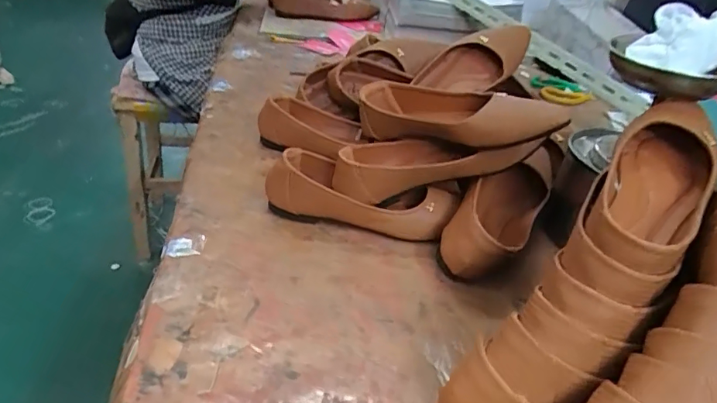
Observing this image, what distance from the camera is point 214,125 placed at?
2.459 ft

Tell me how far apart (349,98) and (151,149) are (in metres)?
1.105

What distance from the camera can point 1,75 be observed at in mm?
2347

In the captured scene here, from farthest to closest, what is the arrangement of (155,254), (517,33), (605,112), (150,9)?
1. (155,254)
2. (150,9)
3. (605,112)
4. (517,33)

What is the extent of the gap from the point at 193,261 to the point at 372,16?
949 mm

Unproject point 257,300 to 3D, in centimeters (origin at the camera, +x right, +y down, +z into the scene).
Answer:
(-9.5, 9.3, 46.7)

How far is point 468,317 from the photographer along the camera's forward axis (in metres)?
0.476

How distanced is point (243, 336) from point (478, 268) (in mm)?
228

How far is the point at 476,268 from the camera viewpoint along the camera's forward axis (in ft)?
1.570

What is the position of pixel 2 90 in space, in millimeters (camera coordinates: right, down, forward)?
(-1672, -522, 2326)

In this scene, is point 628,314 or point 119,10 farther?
point 119,10

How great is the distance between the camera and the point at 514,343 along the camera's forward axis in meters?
0.339

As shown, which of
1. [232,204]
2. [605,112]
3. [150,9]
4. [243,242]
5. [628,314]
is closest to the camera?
[628,314]

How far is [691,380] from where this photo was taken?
272 mm

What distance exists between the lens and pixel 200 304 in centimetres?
45.6

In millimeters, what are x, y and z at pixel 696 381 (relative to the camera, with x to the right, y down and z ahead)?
(185, 99, 271)

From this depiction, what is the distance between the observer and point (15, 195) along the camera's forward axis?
1.681 metres

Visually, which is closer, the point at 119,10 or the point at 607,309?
the point at 607,309

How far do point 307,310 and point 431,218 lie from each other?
0.177 meters

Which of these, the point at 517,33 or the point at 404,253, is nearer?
the point at 404,253

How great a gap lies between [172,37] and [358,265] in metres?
0.818

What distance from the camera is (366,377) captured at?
15.82 inches

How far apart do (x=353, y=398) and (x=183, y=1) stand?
993 mm
